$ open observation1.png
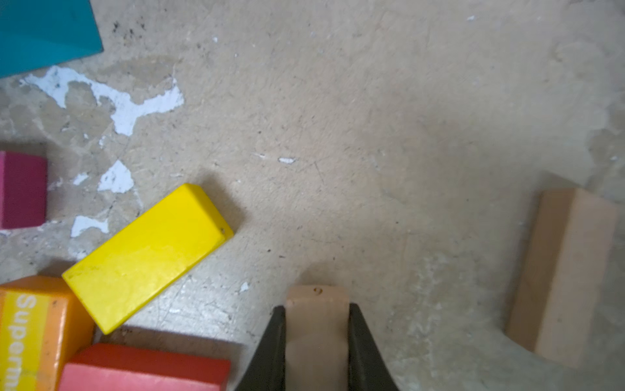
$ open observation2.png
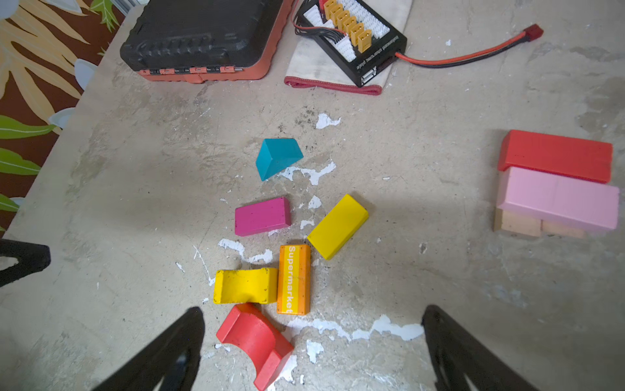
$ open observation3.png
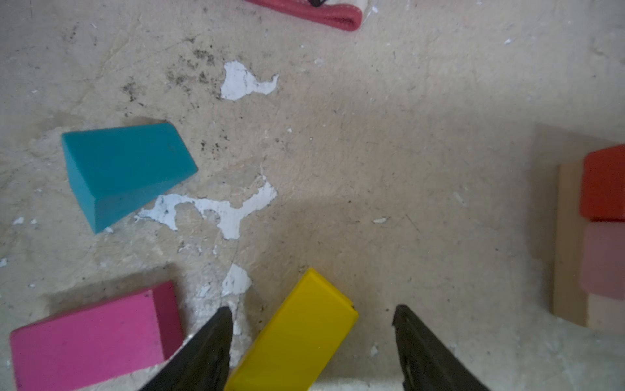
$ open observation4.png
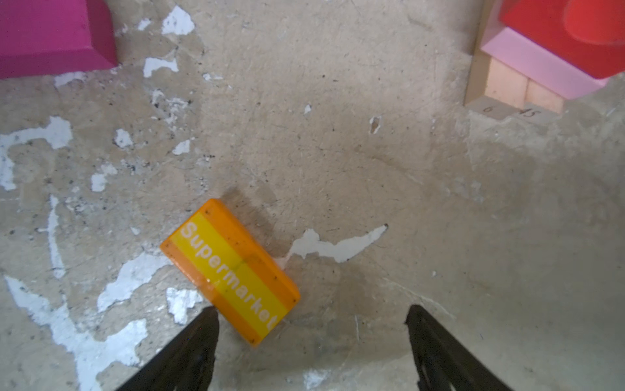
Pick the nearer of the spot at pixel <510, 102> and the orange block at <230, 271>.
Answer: orange block at <230, 271>
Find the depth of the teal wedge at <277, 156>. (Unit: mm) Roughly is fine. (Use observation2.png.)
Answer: 244
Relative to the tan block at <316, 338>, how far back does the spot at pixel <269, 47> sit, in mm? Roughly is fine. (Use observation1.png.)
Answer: 28
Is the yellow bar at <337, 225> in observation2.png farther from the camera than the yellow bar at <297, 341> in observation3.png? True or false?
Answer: true
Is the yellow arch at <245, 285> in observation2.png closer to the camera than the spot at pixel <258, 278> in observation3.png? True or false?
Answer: false
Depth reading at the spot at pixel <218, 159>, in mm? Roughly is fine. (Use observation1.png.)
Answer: 105
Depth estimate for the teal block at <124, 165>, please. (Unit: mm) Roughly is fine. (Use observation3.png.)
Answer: 94
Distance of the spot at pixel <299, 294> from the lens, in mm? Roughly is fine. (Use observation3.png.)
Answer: 96
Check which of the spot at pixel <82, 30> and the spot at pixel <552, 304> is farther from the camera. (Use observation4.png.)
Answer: spot at pixel <552, 304>
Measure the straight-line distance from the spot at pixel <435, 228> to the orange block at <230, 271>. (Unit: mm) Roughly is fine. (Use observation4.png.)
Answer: 110
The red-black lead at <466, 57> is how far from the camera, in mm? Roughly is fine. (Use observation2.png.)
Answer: 237
